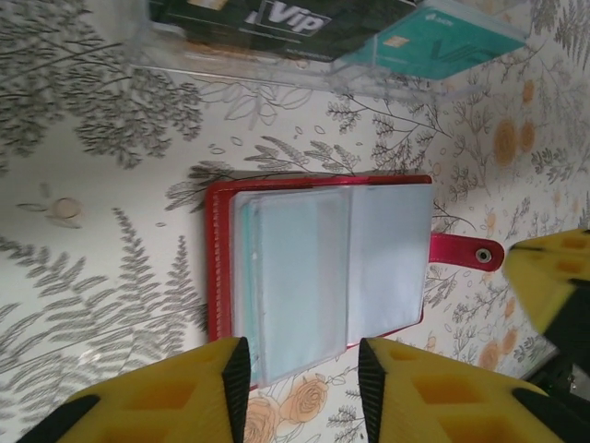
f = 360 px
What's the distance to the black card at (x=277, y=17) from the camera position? That's 0.133 m.
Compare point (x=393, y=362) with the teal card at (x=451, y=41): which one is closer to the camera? Point (x=393, y=362), I think.
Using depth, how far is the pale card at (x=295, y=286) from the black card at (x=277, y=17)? Estimated: 0.117 m.
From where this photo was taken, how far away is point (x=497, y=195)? Estimated at 0.305 m.
